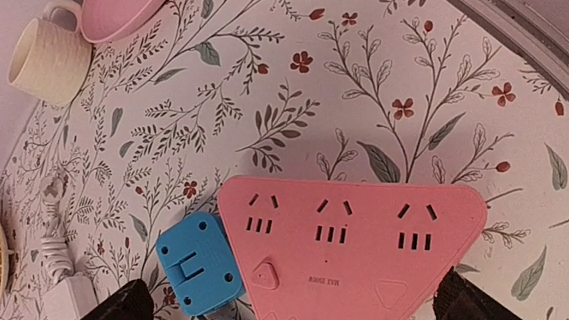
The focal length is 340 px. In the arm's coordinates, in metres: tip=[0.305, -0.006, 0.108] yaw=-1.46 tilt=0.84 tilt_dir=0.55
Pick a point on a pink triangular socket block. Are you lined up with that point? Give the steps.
Pink triangular socket block: at (354, 264)
Where the gripper would land if lowered straight down: (353, 272)
Gap right in the image ≈ 0.000 m
Gap up in the image ≈ 0.004 m
Image right, in the arm's axes = (cos(yaw), sin(yaw)) = (cos(-1.46), sin(-1.46)) = (0.111, -0.994)
Image up, in the arm's axes = (-sin(yaw), cos(yaw)) = (0.994, 0.111)
Move = gap right * image right + gap up * image up = 0.000 * (0.111, -0.994) + 0.004 * (0.994, 0.111) = (0.004, 0.000) m
New position = tip + move = (0.305, -0.006) + (0.004, 0.000) = (0.309, -0.006) m
Distance to move = sqrt(0.004^2 + 0.000^2) = 0.004 m
Lined up (within 0.02 m)? 0.004 < 0.02, so yes
